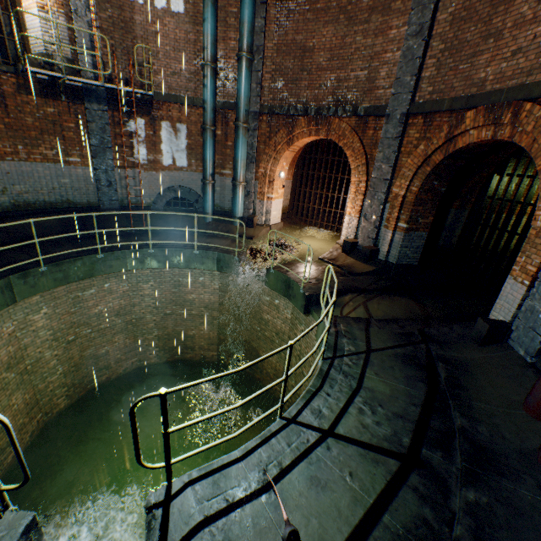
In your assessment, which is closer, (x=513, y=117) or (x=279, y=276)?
(x=513, y=117)

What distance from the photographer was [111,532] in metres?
10.6

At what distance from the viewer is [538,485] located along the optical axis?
2949mm

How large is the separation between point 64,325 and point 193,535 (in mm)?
8004

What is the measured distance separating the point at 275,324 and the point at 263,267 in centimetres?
199

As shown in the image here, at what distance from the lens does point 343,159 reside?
12.3m

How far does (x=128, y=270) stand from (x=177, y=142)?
5.55 metres

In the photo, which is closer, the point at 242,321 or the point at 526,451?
the point at 526,451

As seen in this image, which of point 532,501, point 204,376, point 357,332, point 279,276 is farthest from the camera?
point 204,376

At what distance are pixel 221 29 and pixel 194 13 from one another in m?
1.00

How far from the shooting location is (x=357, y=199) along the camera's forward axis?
943cm

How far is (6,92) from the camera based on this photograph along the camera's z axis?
797 cm

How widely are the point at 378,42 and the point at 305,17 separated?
2.79 m

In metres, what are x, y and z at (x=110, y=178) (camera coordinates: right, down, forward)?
(-6.13, -3.51, 10.35)

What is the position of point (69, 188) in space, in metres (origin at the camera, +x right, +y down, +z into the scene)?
(-7.31, -2.97, 9.85)

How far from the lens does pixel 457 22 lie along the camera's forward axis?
21.4ft

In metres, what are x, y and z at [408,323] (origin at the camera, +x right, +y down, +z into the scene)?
(3.22, 1.23, 6.30)

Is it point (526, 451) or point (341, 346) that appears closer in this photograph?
point (526, 451)

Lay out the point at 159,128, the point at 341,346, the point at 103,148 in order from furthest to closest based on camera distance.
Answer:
the point at 159,128
the point at 103,148
the point at 341,346

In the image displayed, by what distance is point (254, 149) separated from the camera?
10.9m

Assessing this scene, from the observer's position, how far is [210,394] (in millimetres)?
12203

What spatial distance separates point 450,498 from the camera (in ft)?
9.57

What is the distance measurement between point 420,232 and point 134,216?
1064 cm
